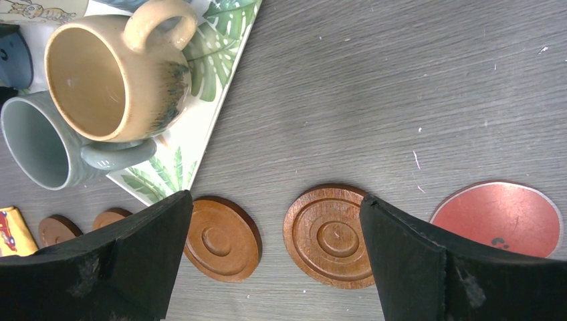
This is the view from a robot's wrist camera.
left or right for the small coaster located at (499, 213)
Options: right | left
right
How far ahead along the tool axis is the small coaster located at (499, 213) from the TCP?
Options: 1 cm | 2 cm | 3 cm | 5 cm
3 cm
